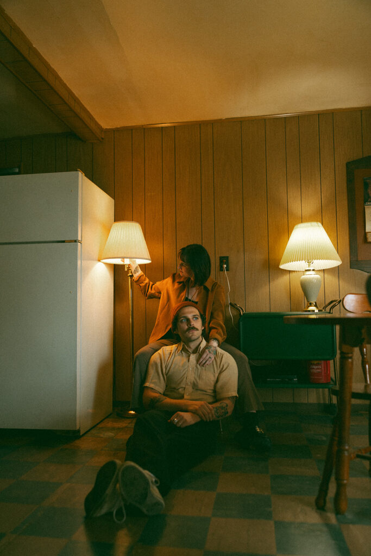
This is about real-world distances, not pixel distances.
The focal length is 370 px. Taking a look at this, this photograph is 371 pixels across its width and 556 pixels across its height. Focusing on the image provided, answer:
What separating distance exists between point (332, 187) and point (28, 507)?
2840mm

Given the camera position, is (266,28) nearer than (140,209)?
Yes

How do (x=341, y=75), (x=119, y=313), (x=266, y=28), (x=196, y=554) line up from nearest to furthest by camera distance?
(x=196, y=554), (x=266, y=28), (x=341, y=75), (x=119, y=313)

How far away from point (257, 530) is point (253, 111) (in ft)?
9.26

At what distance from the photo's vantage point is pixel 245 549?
1.15m

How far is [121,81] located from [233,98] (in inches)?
33.1

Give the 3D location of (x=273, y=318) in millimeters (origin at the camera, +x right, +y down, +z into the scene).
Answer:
(626, 292, 2604)

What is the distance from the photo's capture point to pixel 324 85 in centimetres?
265

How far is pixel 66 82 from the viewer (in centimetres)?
258

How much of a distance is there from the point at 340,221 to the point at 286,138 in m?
0.81

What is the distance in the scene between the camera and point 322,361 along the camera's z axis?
256 centimetres

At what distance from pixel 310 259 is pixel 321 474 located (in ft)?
4.44

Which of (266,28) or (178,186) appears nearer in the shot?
(266,28)

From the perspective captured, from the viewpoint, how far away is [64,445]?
213 cm

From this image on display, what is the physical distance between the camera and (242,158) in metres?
3.03

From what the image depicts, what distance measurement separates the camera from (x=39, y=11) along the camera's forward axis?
6.24 feet

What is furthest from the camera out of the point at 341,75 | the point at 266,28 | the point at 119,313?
the point at 119,313

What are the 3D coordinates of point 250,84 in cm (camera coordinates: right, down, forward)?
(47, -139, 263)

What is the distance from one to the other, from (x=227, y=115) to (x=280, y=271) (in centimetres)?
136

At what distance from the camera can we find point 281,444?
6.86ft

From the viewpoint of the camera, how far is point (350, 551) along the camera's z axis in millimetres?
1126

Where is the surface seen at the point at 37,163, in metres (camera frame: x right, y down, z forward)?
(-1.31, -1.02, 3.24)

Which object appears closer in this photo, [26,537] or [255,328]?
[26,537]
